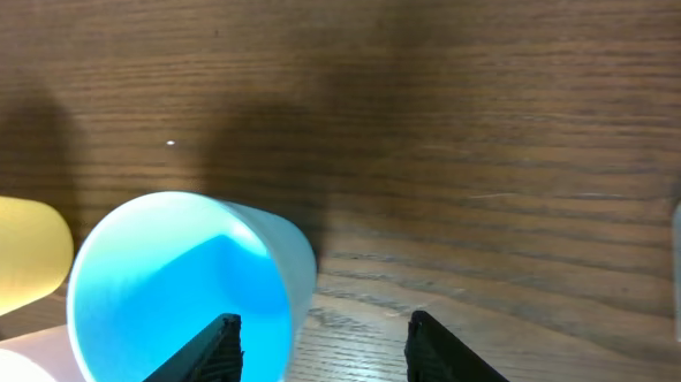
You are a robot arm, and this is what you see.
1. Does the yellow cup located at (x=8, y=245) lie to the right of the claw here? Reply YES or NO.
NO
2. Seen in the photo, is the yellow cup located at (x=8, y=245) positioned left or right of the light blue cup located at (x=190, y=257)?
left
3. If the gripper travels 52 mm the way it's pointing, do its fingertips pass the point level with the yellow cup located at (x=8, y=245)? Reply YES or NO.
NO
